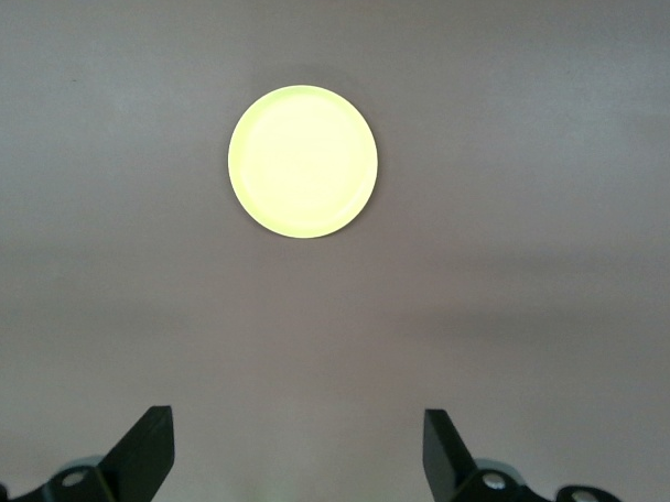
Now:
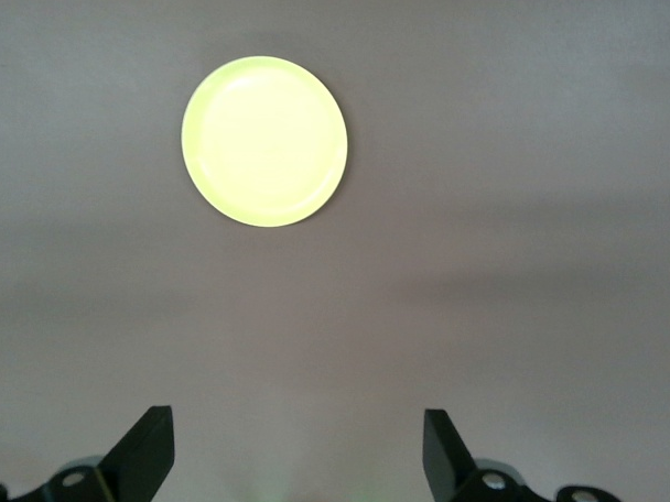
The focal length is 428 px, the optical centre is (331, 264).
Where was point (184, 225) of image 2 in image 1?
[220, 231]
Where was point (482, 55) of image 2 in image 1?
[500, 96]
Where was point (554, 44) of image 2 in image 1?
[565, 91]
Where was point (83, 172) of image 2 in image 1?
[132, 177]
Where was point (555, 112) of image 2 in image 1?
[564, 150]
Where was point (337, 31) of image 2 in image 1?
[374, 68]
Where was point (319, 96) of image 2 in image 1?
[354, 123]
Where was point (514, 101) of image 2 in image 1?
[527, 138]
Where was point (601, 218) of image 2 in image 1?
[603, 248]
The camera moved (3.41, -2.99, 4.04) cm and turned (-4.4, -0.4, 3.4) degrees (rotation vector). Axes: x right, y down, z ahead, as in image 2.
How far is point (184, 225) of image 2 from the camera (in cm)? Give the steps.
Same point in image 1: (220, 231)
Lens distortion: small
Without the rotation = (220, 231) rotated by (4.4, 0.4, -3.4) degrees = (220, 204)
Disparity in x = 220 - 184 = 36 px
Pixels from centre = 220 - 331 = -111 px
Depth = (focal length * move right - pixels from centre * move ahead) / disparity = (428 * 3.41 - (-111) * 4.04) / 36 = (1459.48 - (-448.44)) / 36 = 1907.92 / 36 = 53.0 cm
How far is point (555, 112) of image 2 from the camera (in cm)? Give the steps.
Same point in image 1: (564, 150)
Lens distortion: small
Without the rotation = (564, 150) rotated by (4.4, 0.4, -3.4) degrees = (565, 99)
Disparity in y = 99 - 112 = -13 px
Pixels from centre = 99 - 264 = -165 px
Depth = (focal length * move down - pixels from centre * move ahead) / disparity = (428 * (-2.99) - (-165) * 4.04) / (-13) = (-1279.72 - (-666.6)) / (-13) = -613.12 / (-13) = 47.2 cm
